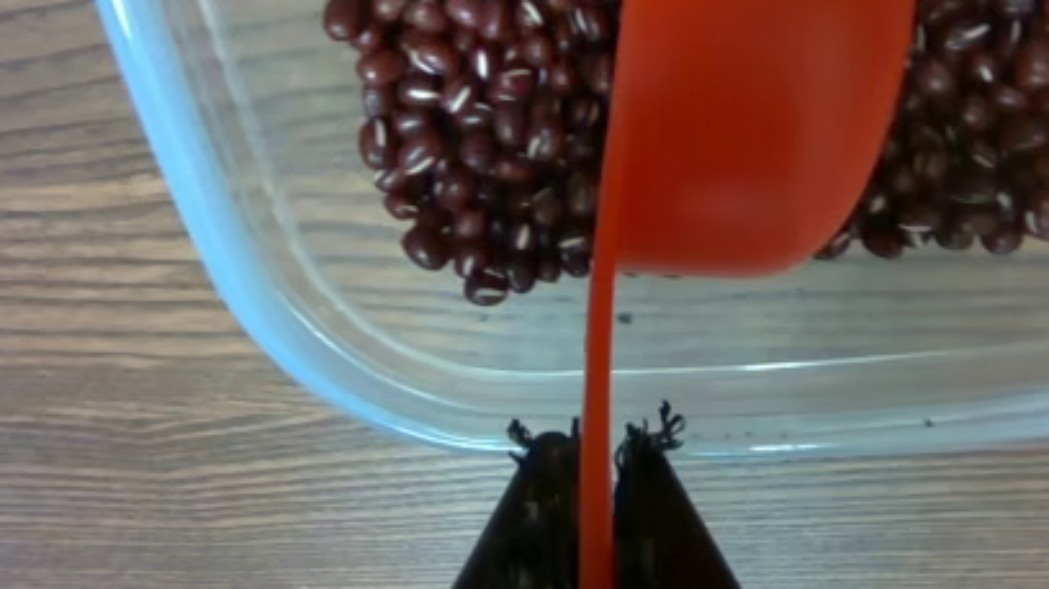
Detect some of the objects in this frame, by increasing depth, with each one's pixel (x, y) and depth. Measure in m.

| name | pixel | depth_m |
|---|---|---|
| dark red bean | [384, 68] | 0.137 |
| dark red bean | [374, 137] | 0.139 |
| dark red bean | [430, 250] | 0.140 |

